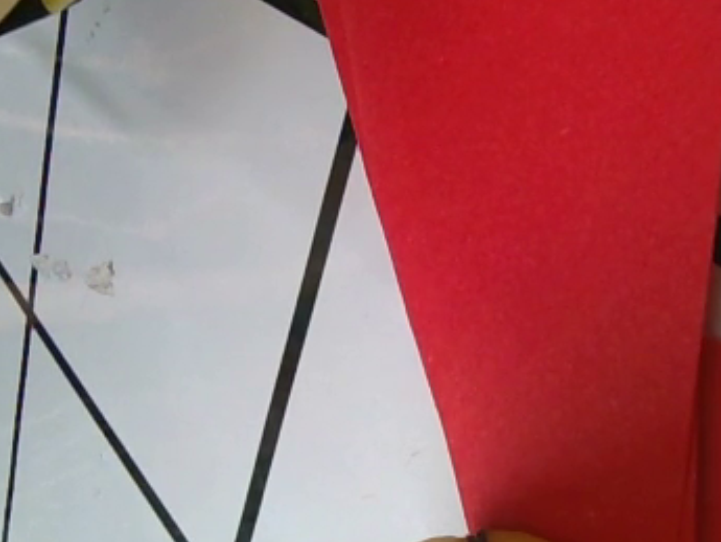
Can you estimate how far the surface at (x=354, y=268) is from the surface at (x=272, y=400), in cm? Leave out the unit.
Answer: 3.0
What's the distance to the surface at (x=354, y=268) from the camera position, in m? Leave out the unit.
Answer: 0.113
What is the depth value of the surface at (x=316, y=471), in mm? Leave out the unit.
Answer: 123
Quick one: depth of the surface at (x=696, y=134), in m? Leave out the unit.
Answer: 0.070
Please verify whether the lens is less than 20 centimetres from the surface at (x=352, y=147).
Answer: Yep
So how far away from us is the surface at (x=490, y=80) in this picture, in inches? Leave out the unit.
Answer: 3.4
